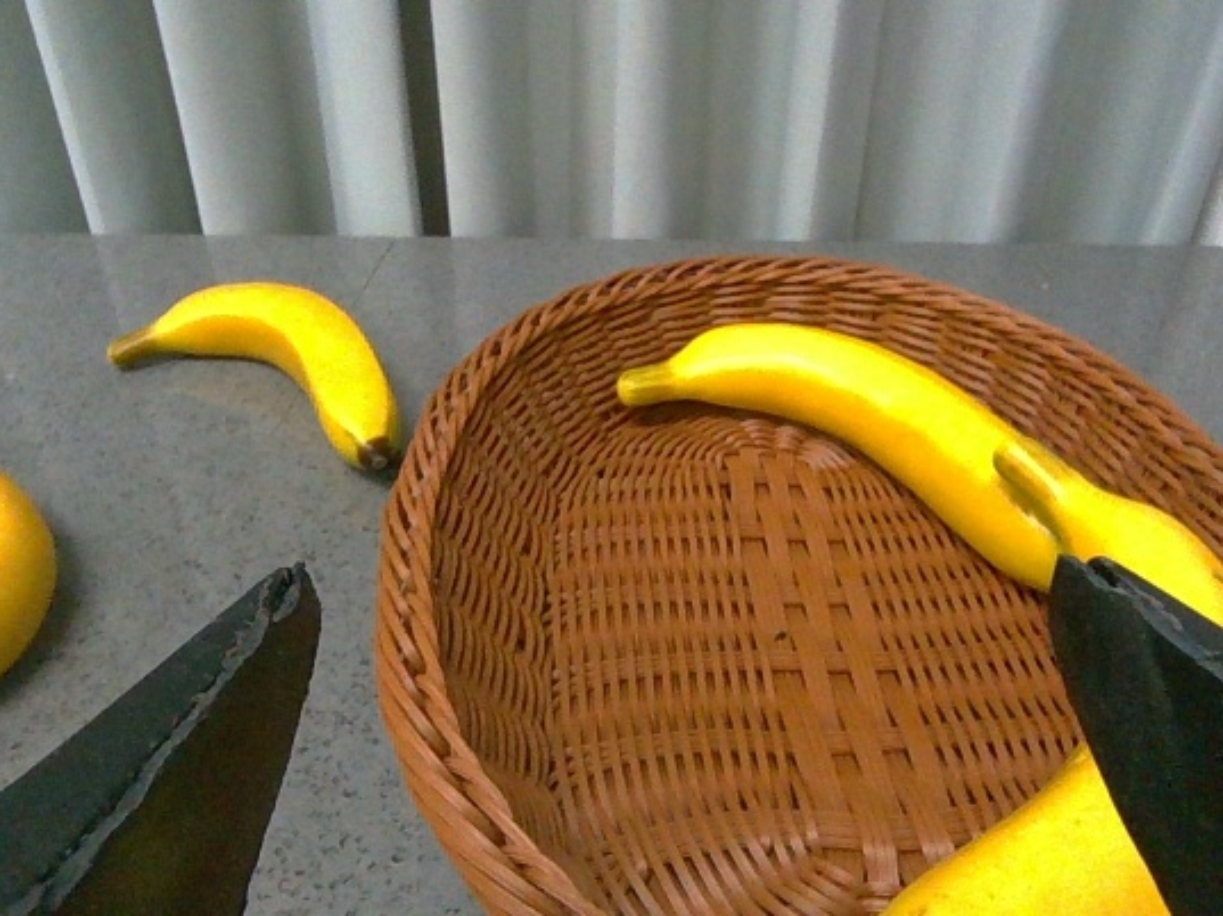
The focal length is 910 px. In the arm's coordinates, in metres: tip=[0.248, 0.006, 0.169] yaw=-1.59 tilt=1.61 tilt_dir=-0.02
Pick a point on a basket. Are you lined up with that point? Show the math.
Basket: at (700, 671)
Spot straight below the gripper: below the picture
Error right in the picture: about 0.024 m
Error up in the picture: about 0.124 m
Picture right, in the arm's axes = (cos(yaw), sin(yaw)) = (cos(-1.59), sin(-1.59)) = (-0.019, -1.000)
Picture up, in the arm's axes = (-sin(yaw), cos(yaw)) = (1.000, -0.019)
Move = error right * picture right + error up * picture up = 0.024 * (-0.019, -1.000) + 0.124 * (1.000, -0.019) = (0.124, -0.026) m
Target = tip + move = (0.248, 0.006) + (0.124, -0.026) = (0.372, -0.020) m
Length of the move = sqrt(0.124^2 + (-0.026)^2) = 0.127 m
Lined up (within 0.02 m)? 0.127 >= 0.02, so no
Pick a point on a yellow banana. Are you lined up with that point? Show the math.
Yellow banana: at (1028, 853)
Spot straight below the gripper: below the picture
Error right in the picture: about 0.080 m
Error up in the picture: about 0.040 m
Picture right, in the arm's axes = (cos(yaw), sin(yaw)) = (cos(-1.59), sin(-1.59)) = (-0.019, -1.000)
Picture up, in the arm's axes = (-sin(yaw), cos(yaw)) = (1.000, -0.019)
Move = error right * picture right + error up * picture up = 0.080 * (-0.019, -1.000) + 0.040 * (1.000, -0.019) = (0.038, -0.081) m
Target = tip + move = (0.248, 0.006) + (0.038, -0.081) = (0.286, -0.075) m
Length of the move = sqrt(0.038^2 + (-0.081)^2) = 0.089 m
Lined up (within 0.02 m)? 0.089 >= 0.02, so no
